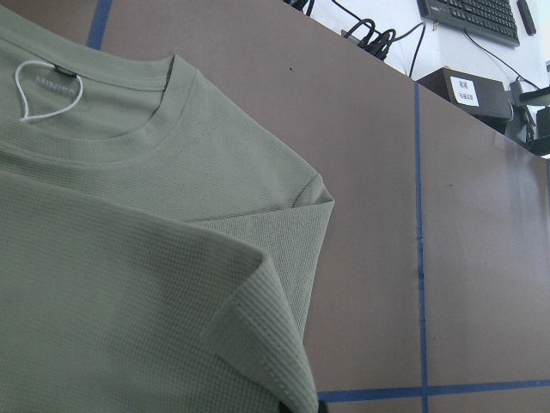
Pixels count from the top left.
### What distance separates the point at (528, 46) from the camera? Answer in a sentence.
That's 1.154 meters.

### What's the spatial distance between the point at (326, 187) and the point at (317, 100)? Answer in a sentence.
My estimate is 0.098 meters.

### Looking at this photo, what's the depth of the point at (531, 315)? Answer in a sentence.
The camera is 0.632 meters from the point at (531, 315).

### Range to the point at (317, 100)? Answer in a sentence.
It's 0.441 meters away.

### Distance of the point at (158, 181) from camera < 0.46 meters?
yes

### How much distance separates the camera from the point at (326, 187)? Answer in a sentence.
I'd estimate 0.424 meters.

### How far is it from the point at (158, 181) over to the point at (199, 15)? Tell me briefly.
Close to 0.169 meters.

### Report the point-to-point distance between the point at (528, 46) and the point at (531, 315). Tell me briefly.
roughly 0.891 meters

